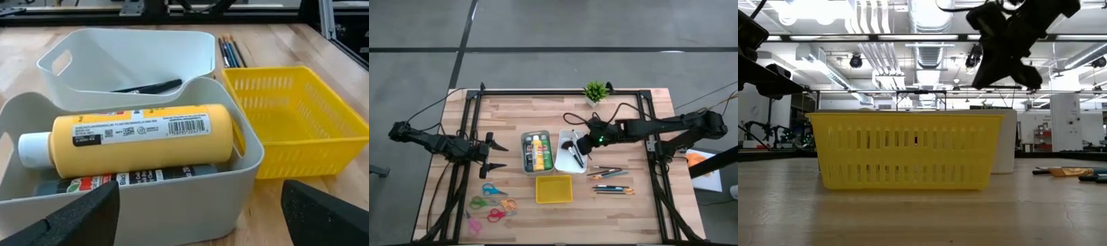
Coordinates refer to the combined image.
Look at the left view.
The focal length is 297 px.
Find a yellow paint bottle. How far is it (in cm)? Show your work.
Location: (145, 137)
Edges: (18, 151), (231, 132)
Size in the image = √((231 - 18)² + (151 - 132)²) = 214 px
Physical size ≈ 16.5 cm
Distance from the camera = focal length · physical size / size in the image = 297 · 16.5 / 214 = 22.9 cm
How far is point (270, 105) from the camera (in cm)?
39.2
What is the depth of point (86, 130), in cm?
21.9
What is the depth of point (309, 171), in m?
0.29
